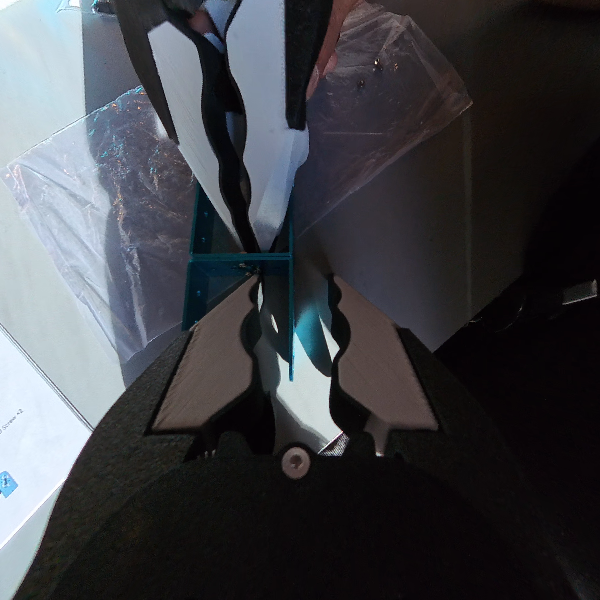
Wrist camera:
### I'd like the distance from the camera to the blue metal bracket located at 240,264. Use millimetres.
The camera sees the blue metal bracket located at 240,264 at a depth of 140 mm.

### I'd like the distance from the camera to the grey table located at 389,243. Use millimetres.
The camera sees the grey table located at 389,243 at a depth of 161 mm.

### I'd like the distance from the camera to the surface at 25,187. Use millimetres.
The camera sees the surface at 25,187 at a depth of 176 mm.

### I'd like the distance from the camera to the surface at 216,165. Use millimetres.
The camera sees the surface at 216,165 at a depth of 120 mm.

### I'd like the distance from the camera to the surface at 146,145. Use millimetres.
The camera sees the surface at 146,145 at a depth of 183 mm.

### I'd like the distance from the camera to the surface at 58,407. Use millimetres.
The camera sees the surface at 58,407 at a depth of 142 mm.

